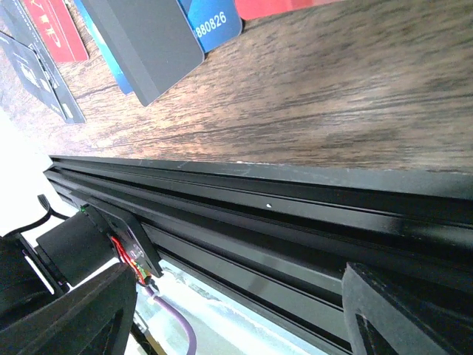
Robot, is the blue card at (214,20) under 10cm from your finger tips?
=> Yep.
How far left/right must the TCP travel to sit in line with the large red VIP card at (52,18) in cm?
=> Left by 9.9cm.
If I'm the end effector, what's the offset to the black card at (17,20) from my fingertips in cm?
=> Left by 14.6cm; up by 8.5cm; forward by 13.9cm.
What's the end-effector-frame vertical offset between the gripper's line and the large red VIP card at (52,18) in cm?
=> Up by 8.4cm.
